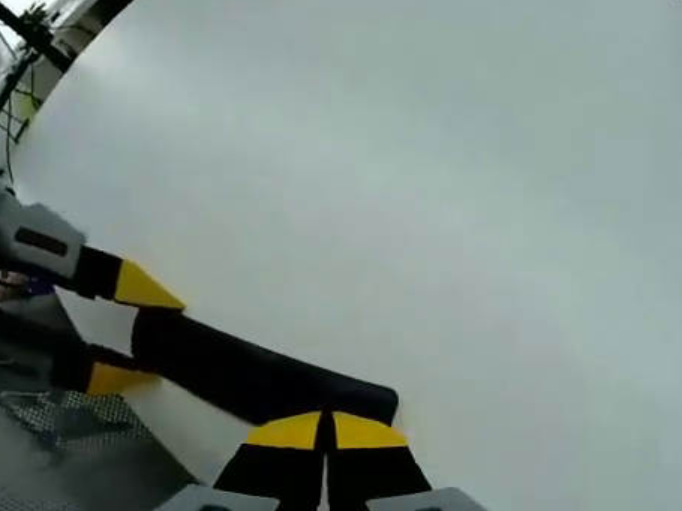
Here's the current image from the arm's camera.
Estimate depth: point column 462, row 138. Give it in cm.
Approximately 16.0 centimetres
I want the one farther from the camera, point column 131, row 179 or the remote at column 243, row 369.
Point column 131, row 179
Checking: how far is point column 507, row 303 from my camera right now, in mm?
Approximately 134 millimetres
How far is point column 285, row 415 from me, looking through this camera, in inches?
Approximately 5.0 inches
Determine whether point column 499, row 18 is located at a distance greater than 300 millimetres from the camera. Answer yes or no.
No
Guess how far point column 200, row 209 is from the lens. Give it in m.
Approximately 0.179 metres
